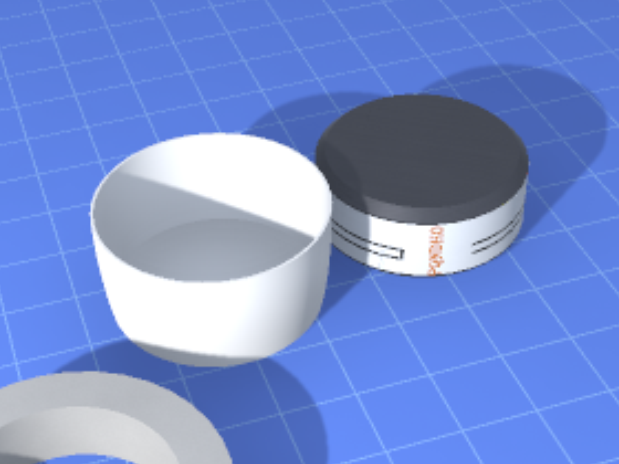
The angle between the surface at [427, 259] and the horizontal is 90°.
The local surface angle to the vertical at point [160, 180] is 3°.
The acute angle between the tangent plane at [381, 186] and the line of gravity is 90°.
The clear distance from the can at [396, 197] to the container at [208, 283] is 0.2 in.
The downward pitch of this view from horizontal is 40°.
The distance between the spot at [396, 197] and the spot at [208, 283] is 3.5 in.
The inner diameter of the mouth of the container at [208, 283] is 3.4 in.
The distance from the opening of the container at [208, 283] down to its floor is 1.6 in.
